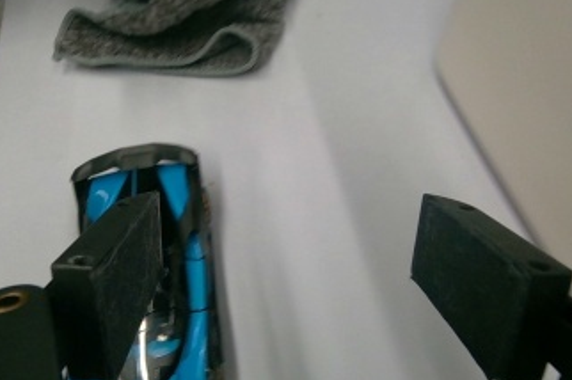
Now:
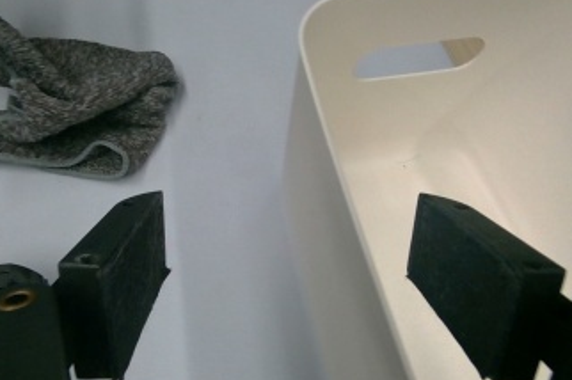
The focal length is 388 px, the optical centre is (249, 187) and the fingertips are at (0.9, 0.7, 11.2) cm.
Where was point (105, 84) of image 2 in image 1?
out of view
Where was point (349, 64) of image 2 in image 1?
out of view
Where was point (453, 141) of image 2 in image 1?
out of view
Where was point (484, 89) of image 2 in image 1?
out of view
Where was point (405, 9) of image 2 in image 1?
out of view
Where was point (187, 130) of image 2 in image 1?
[308, 28]
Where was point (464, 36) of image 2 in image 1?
out of view
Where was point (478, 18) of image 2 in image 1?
out of view
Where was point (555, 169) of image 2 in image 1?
out of view
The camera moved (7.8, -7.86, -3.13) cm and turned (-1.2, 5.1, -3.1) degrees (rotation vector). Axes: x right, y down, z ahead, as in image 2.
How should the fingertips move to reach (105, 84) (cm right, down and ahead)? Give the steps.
Same point in image 1: out of view, so can't triangulate
Depth by eye ≈ 27.5 cm
Right of the camera = (x - centre x) * depth / focal length = (105 - 249) * 27.5 / 388 = -10.2 cm
Down from the camera = (y - centre y) * depth / focal length = (84 - 187) * 27.5 / 388 = -7.3 cm
Offset = (right, down, depth) - fingertips = (-10.2, -7.3, 27.5) - (0.9, 0.7, 11.2) = (-11.1, -8.0, 16.3) cm
If I closed now, would that point be between the fingertips? no
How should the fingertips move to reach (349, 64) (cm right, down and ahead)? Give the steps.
Same point in image 1: out of view, so can't triangulate
Depth by eye ≈ 22.6 cm
Right of the camera = (x - centre x) * depth / focal length = (349 - 249) * 22.6 / 388 = 5.8 cm
Down from the camera = (y - centre y) * depth / focal length = (64 - 187) * 22.6 / 388 = -7.2 cm
Offset = (right, down, depth) - fingertips = (5.8, -7.2, 22.6) - (0.9, 0.7, 11.2) = (4.9, -7.9, 11.4) cm
If I closed now, would that point be between the fingertips? no
